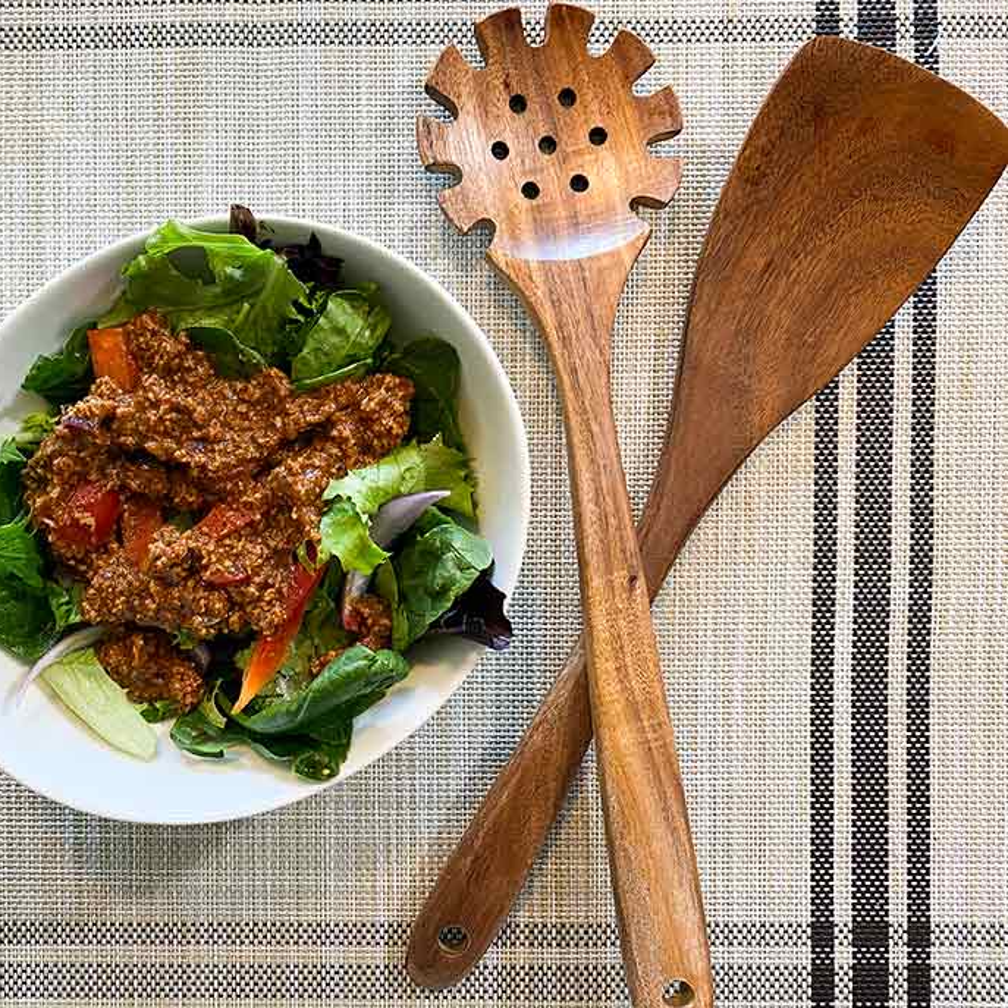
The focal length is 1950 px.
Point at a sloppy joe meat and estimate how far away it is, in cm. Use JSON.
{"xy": [203, 483], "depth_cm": 59.3}
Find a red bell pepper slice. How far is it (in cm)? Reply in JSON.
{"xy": [280, 637], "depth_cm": 59.4}
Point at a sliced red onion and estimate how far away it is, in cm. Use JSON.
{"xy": [388, 536], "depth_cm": 59.3}
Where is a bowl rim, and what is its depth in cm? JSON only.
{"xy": [84, 266], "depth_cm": 58.5}
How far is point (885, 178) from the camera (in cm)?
62.6
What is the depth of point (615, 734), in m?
0.59
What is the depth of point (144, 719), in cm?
60.5
